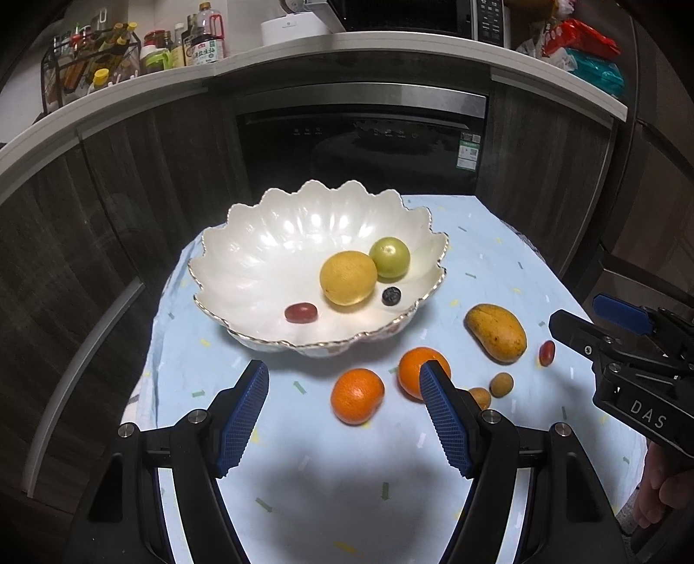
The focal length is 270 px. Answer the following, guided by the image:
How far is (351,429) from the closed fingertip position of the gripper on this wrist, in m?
0.102

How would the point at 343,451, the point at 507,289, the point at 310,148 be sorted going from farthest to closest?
the point at 310,148, the point at 507,289, the point at 343,451

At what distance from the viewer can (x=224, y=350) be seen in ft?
0.832

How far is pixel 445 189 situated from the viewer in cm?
53.9

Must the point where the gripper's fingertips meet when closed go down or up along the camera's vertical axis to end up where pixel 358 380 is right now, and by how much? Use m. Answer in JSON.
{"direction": "down", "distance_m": 0.029}

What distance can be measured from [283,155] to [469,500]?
69.4 centimetres

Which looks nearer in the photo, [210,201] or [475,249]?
[475,249]

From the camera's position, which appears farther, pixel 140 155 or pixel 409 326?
pixel 140 155

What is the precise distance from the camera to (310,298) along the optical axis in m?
0.297

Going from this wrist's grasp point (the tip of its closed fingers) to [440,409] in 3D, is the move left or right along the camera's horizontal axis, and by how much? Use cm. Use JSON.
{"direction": "right", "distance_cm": 3.5}

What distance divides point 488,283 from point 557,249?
0.437 metres

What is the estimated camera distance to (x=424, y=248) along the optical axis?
29.4 centimetres

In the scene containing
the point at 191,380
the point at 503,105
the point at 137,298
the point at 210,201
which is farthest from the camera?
the point at 210,201

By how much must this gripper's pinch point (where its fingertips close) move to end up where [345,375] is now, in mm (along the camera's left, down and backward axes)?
(-2, 27, -67)

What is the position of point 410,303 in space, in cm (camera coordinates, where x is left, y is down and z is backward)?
(-6.7, 0.8, -26.2)

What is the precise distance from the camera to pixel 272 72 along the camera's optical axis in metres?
0.427

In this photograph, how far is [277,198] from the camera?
36.1 cm

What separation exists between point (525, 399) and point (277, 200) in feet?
1.294

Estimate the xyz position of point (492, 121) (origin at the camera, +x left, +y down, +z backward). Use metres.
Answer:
(-0.298, -0.348, -0.389)

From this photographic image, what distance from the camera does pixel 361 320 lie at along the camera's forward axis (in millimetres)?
271

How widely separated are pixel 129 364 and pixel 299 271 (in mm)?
453

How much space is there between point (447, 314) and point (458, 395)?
21.2cm

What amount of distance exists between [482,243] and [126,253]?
2.107ft

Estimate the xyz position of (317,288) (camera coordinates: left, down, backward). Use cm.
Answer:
(3.0, -0.7, -30.7)

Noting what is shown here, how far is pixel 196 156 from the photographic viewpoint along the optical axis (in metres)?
0.504

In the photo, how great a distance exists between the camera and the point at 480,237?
0.379 metres

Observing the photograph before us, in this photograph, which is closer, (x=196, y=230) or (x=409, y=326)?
(x=409, y=326)
